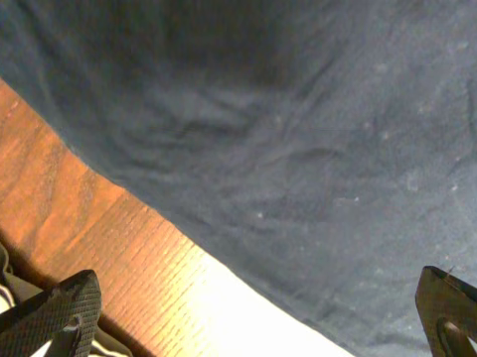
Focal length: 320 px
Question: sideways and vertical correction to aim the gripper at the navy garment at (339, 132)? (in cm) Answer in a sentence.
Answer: Move 4.6 centimetres right and 1.9 centimetres up to align with the navy garment.

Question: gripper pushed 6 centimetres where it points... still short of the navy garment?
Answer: Yep

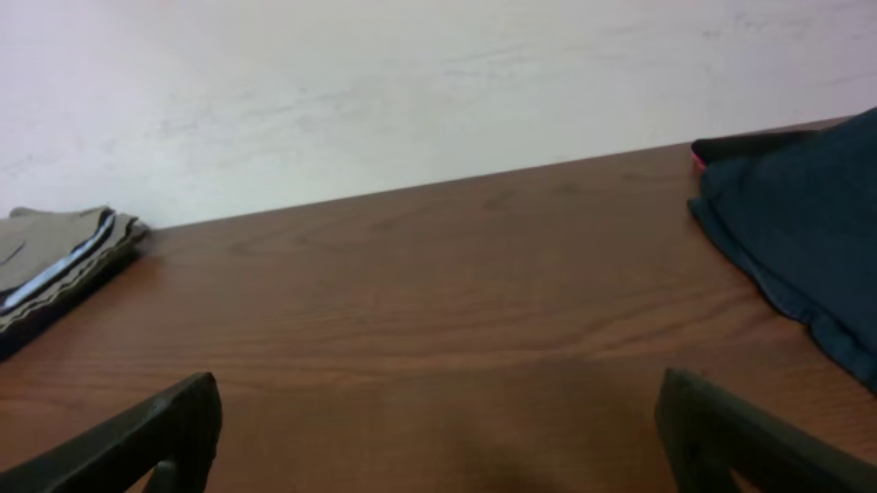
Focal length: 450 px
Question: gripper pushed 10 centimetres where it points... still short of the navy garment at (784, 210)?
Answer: Yep

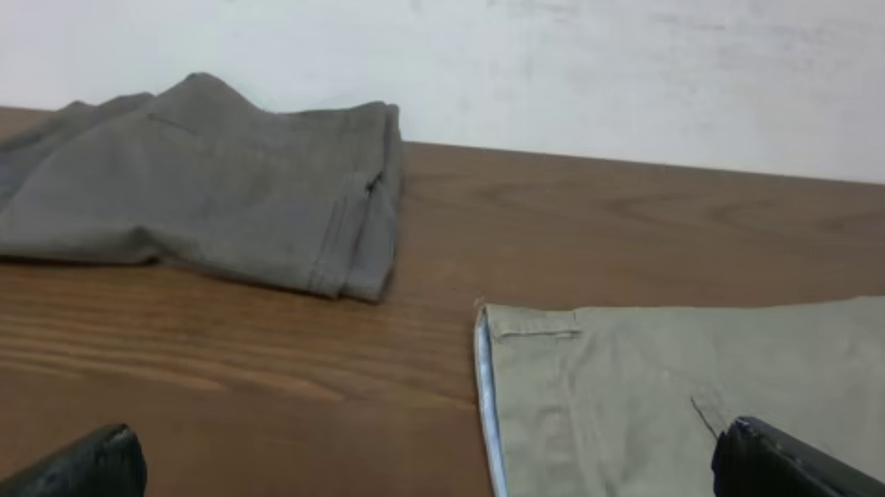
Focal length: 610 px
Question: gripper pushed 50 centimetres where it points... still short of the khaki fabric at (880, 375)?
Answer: Nope

